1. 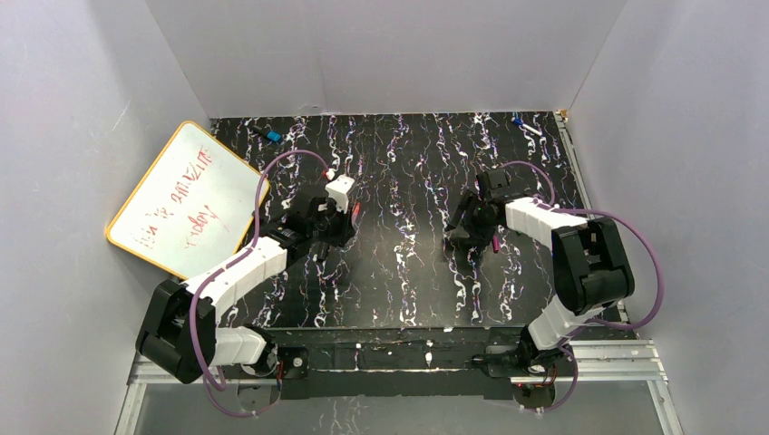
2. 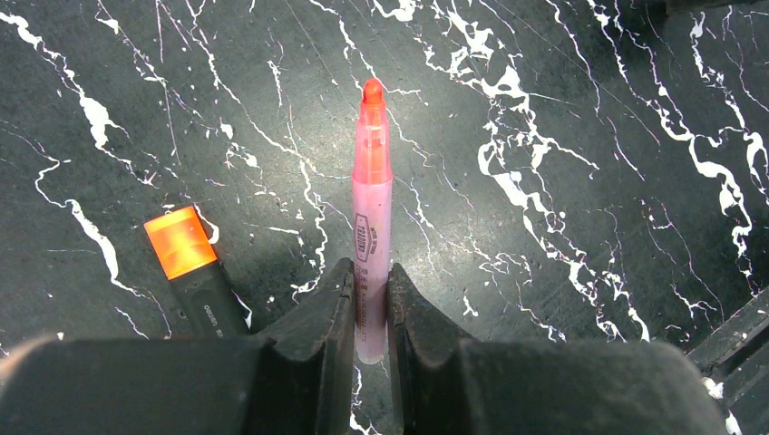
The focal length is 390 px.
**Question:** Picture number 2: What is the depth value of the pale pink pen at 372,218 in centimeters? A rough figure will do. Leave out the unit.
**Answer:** 11

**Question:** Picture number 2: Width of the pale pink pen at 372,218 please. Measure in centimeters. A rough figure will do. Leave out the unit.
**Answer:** 1

